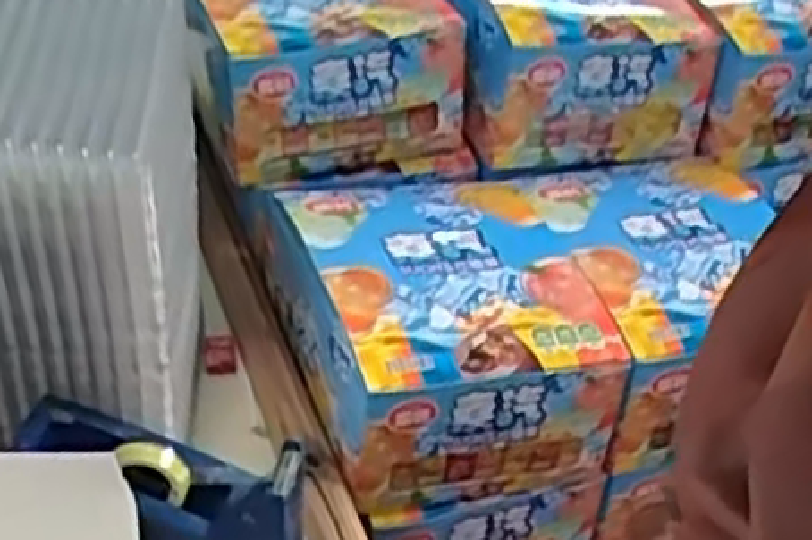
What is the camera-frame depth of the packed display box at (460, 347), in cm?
74.0
